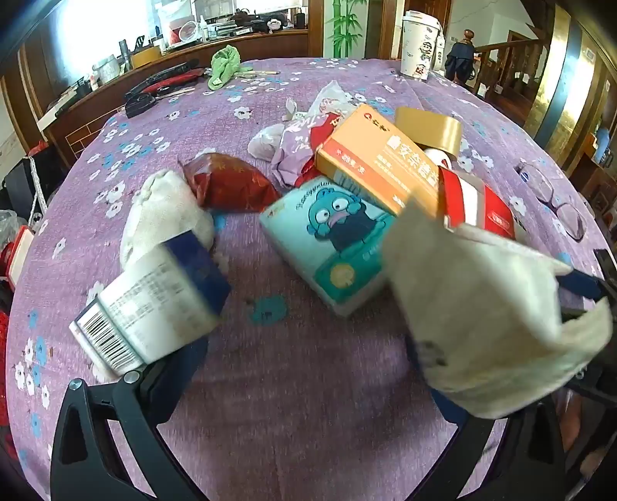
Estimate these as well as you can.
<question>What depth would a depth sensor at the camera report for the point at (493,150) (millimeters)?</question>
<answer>Around 222 mm.</answer>
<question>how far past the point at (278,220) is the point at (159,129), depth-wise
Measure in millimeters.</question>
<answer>Around 122 mm.</answer>
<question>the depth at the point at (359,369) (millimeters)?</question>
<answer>Around 104 mm.</answer>
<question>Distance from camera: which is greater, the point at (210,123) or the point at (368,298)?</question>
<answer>The point at (210,123).</answer>
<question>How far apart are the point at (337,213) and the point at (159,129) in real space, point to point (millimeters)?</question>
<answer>Around 303 mm.</answer>
